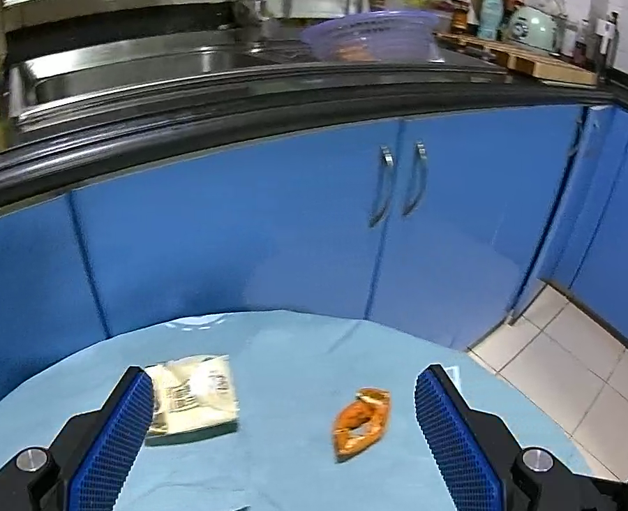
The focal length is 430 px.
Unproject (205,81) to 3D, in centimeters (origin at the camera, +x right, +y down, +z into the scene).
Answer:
(-10.2, -16.9, 38.3)

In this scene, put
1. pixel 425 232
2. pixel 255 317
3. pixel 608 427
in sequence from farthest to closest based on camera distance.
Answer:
pixel 608 427
pixel 425 232
pixel 255 317

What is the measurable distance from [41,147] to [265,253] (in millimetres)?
255

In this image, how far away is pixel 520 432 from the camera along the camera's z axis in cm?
31.6

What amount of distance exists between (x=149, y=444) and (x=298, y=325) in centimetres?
18.1

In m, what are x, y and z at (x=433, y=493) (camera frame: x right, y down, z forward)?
(0.090, 0.171, 0.271)

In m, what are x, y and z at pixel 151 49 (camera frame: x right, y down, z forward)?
(-0.295, -0.385, 0.695)

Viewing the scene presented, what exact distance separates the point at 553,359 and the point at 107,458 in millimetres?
1410

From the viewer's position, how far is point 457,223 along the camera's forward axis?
2.313 feet

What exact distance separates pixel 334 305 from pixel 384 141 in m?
0.236

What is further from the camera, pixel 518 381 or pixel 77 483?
pixel 518 381

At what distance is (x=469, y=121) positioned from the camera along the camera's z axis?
0.578 meters

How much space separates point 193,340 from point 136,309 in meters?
0.065

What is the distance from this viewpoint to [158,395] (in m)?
0.294

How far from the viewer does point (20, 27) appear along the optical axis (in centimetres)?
55.7

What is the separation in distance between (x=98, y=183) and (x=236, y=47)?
55.8 cm

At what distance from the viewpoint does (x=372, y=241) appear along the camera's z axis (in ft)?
1.882

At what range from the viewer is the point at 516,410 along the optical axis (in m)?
0.337

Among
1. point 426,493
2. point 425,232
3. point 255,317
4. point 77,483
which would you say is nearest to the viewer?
point 77,483

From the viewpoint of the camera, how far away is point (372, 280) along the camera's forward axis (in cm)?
62.5

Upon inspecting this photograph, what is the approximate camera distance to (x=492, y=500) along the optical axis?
0.221ft

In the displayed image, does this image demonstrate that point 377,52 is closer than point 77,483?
No

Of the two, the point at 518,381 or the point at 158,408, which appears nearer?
the point at 158,408
